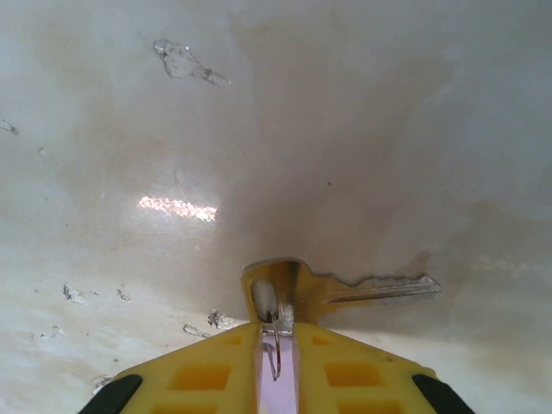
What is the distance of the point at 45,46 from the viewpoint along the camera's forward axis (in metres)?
0.075

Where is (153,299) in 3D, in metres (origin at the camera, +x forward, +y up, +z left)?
(0.102, -0.027, 0.037)

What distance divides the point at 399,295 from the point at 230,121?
0.064 m

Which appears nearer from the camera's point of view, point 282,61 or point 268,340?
point 282,61

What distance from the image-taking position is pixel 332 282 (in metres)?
0.092

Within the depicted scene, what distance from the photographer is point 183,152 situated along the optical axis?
8.2 cm

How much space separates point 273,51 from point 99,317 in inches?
3.72

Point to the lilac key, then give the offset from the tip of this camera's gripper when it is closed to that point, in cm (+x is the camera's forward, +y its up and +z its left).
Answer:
[371,289], offset (-0.1, 1.4, -2.5)

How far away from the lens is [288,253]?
9.0cm

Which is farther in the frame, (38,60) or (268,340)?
(268,340)

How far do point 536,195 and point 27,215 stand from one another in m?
0.131

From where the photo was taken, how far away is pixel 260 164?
0.266 feet

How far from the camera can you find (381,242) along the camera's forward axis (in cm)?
8.6

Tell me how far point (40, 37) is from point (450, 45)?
0.087m

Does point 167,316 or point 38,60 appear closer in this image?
point 38,60

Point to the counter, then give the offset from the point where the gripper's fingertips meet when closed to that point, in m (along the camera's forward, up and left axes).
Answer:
(259,129), offset (-0.016, 0.054, 0.005)

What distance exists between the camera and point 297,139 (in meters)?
0.078

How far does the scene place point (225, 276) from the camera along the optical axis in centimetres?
9.5

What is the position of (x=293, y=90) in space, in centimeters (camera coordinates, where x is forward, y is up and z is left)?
(7.4, 2.6, -0.4)
